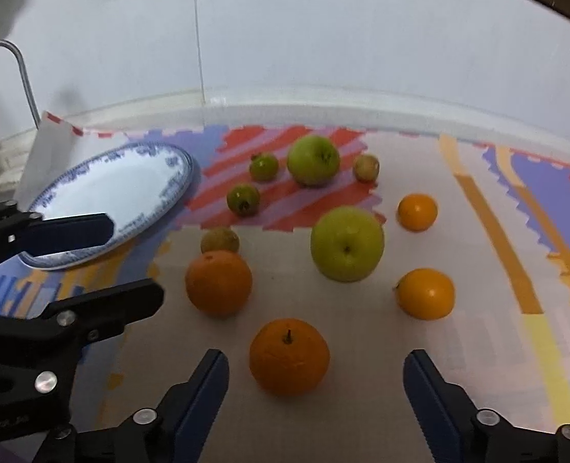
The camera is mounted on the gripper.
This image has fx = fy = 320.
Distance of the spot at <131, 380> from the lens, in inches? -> Approx. 6.2 inches
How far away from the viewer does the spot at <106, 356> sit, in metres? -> Approx. 0.169 metres
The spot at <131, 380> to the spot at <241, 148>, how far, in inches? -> Approx. 11.1 inches
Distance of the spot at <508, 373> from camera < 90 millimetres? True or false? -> False
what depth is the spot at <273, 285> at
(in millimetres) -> Approx. 211 millimetres
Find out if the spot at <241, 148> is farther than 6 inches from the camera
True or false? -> True
